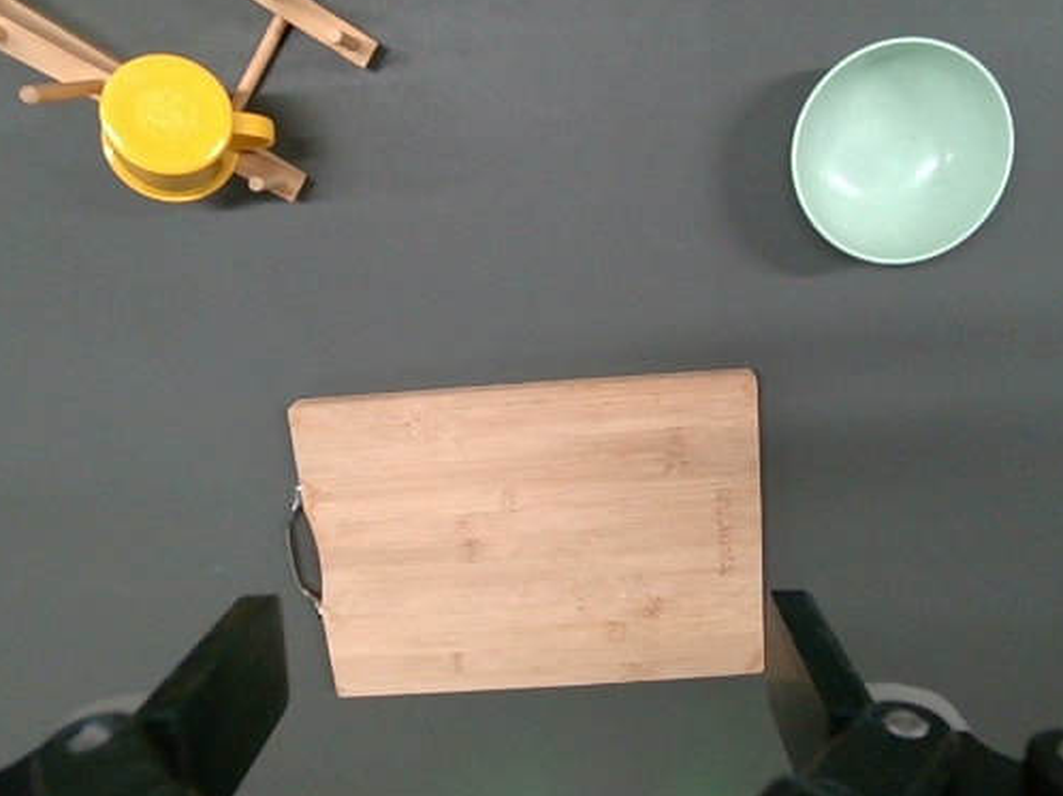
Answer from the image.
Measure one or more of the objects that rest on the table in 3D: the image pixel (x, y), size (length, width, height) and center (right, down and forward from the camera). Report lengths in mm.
1. light green bowl: [901, 152]; [134, 125, 48]; [231, -156, 505] mm

